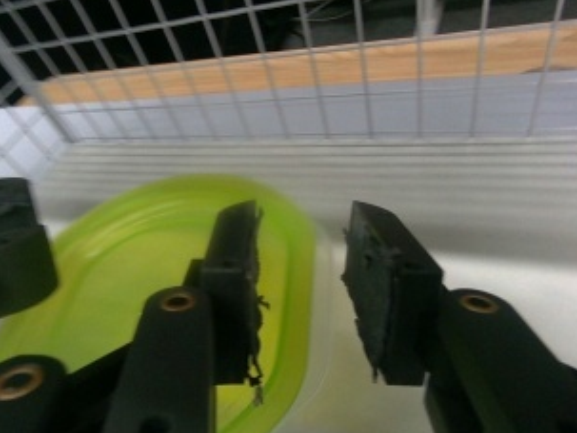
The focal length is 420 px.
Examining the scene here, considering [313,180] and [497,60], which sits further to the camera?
[497,60]

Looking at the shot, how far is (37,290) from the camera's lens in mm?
103

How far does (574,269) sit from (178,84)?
340 mm

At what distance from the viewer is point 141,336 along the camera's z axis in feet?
0.196

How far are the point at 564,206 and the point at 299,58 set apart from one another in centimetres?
27.0

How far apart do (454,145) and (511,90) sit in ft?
0.189

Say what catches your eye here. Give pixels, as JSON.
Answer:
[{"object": "lid", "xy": [134, 268]}]

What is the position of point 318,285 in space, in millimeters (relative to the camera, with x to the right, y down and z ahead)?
(13, 30, 184)

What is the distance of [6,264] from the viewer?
0.095 m

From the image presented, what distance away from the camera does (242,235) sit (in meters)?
0.089

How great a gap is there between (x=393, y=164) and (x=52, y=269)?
0.551ft

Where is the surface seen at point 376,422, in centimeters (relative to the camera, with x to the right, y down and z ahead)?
(3.0, 7.1, 14.3)

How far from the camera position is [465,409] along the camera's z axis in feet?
0.221

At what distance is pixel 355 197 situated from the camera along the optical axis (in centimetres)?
21.1

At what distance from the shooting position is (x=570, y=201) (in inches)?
7.14

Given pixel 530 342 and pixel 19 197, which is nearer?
pixel 530 342

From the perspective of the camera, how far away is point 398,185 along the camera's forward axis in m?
0.209

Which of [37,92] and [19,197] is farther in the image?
[37,92]
